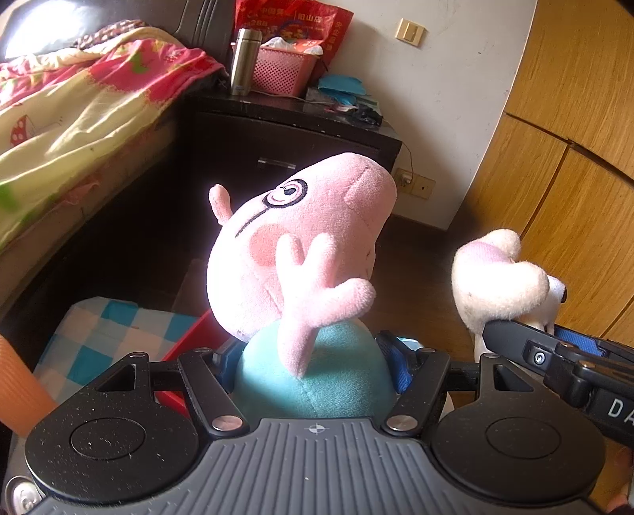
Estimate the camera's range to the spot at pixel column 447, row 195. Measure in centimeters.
111 centimetres
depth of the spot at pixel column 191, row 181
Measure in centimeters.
71 centimetres
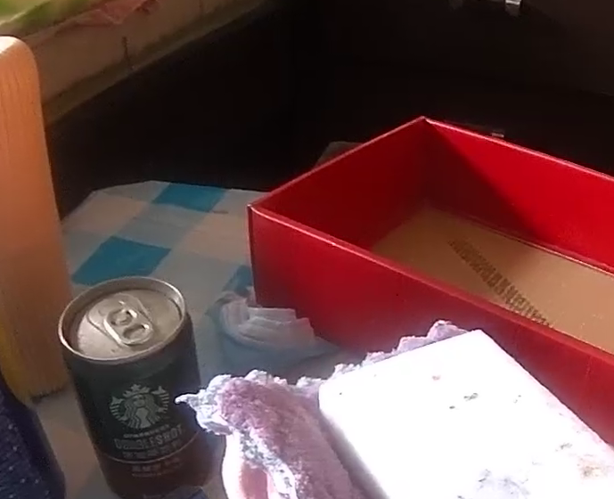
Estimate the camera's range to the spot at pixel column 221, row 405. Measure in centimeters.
18 centimetres
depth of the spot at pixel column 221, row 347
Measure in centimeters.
38 centimetres
